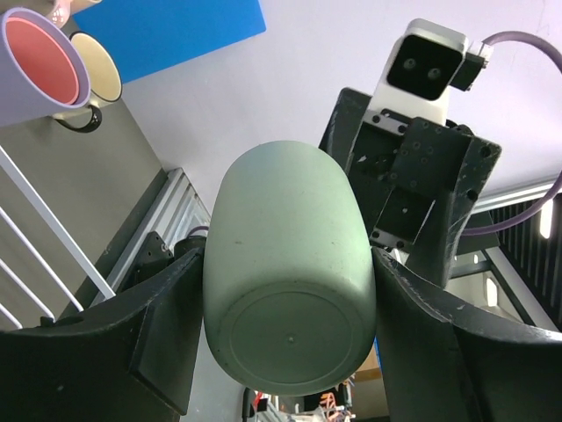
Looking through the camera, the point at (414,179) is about 24.5 centimeters away.
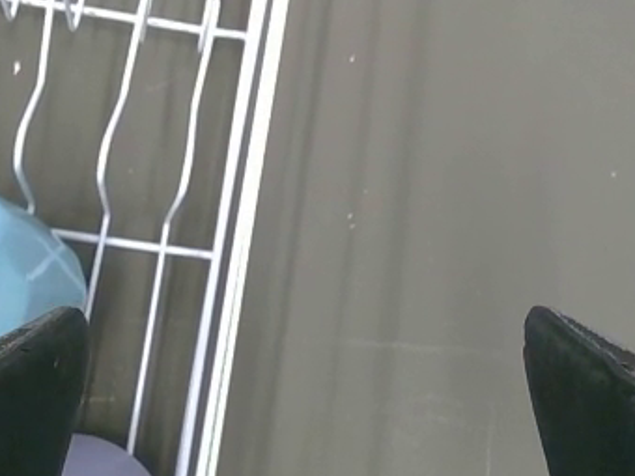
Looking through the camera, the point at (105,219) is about 34.0 centimeters away.
